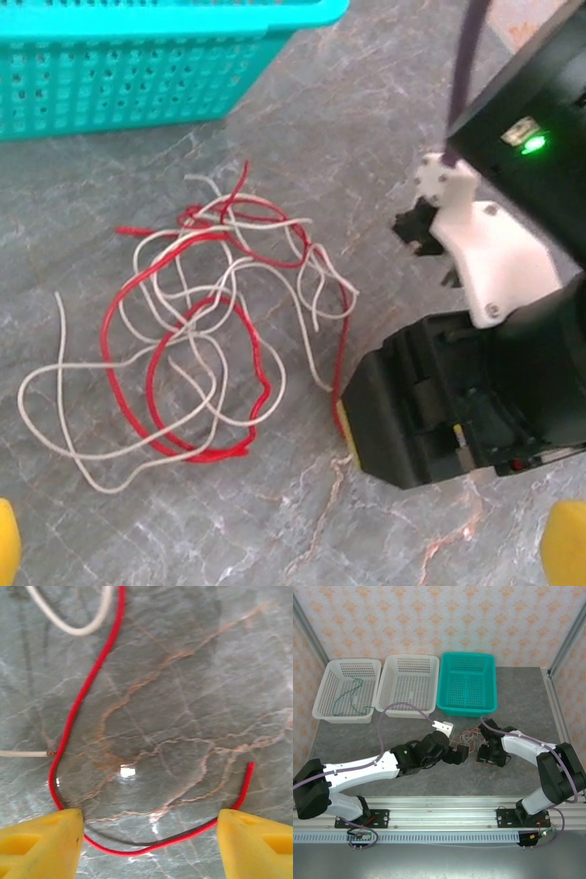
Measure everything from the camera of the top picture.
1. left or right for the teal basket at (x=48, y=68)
From what I can see, left.
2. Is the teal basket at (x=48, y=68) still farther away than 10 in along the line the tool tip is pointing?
No.
